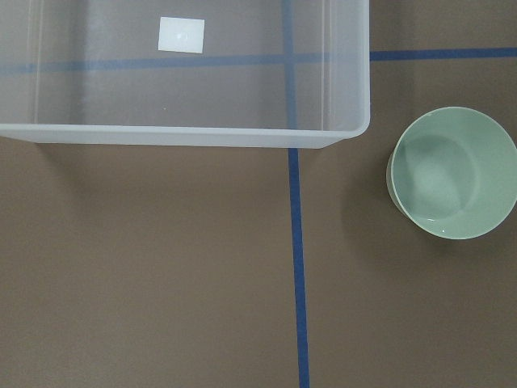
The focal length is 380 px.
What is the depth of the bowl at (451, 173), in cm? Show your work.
True size ≈ 12.5 cm
Edge pixels: (451, 107), (451, 238)
Size in pixels = 238 - 107 = 131 px
Depth = focal length × true size / size in pixels = 380 × 12.5 / 131 = 36.3 cm
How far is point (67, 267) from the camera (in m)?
0.374
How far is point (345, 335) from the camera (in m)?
0.376
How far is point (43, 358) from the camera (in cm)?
36.9
